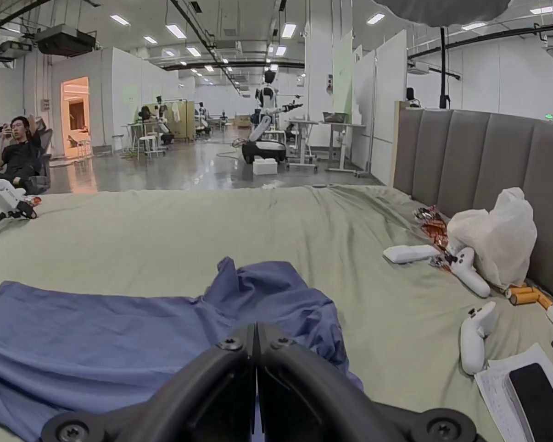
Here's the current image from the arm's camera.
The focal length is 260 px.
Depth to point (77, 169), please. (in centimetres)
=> It's roughly 419.3 centimetres from the lens.
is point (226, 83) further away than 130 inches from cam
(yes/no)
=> Yes
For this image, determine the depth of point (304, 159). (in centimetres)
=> Maybe 384.3 centimetres.
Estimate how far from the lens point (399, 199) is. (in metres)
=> Close to 0.879 metres.
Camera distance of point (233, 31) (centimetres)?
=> Roughly 620.2 centimetres.
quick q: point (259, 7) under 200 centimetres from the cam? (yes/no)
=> No
